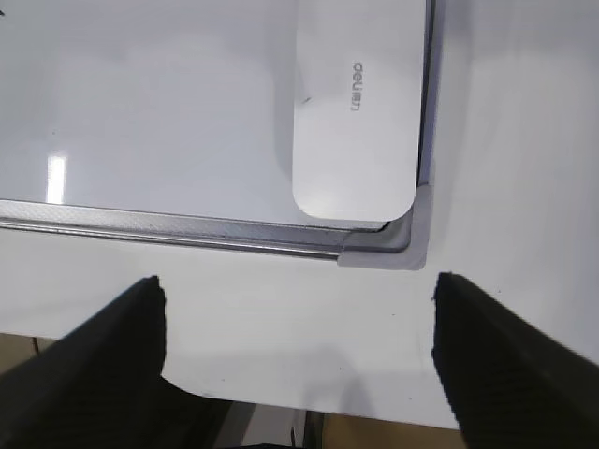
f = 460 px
How far does the camera sit from point (77, 388)?
Approx. 7.8 centimetres.

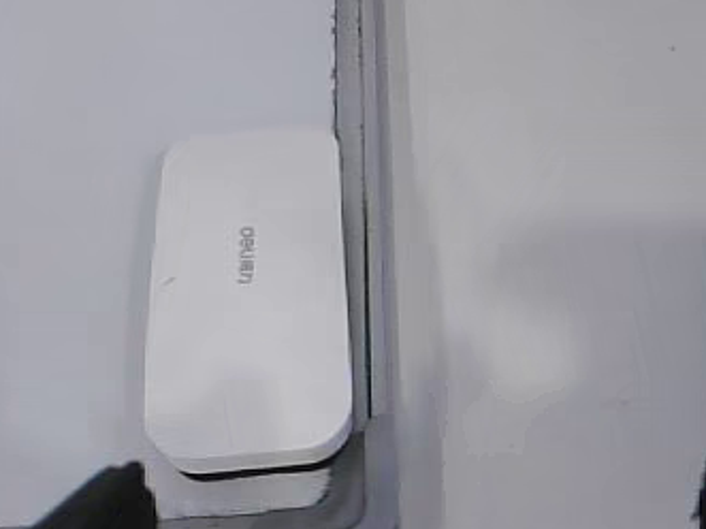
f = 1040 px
How far does the camera sit from point (453, 35)?
Approx. 43.8 centimetres.

